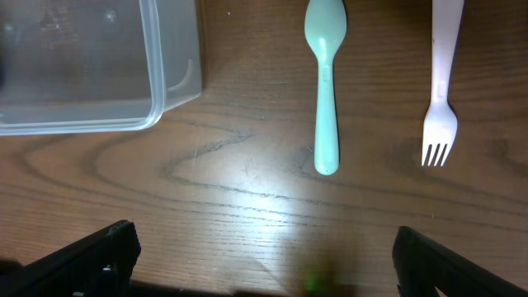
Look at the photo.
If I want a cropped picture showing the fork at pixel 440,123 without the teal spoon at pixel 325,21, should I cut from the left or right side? left
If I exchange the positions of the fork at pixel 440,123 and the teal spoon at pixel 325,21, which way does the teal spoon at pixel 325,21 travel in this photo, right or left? right
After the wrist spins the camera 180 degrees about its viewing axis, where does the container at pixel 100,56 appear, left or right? right
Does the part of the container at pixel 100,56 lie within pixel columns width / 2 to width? no
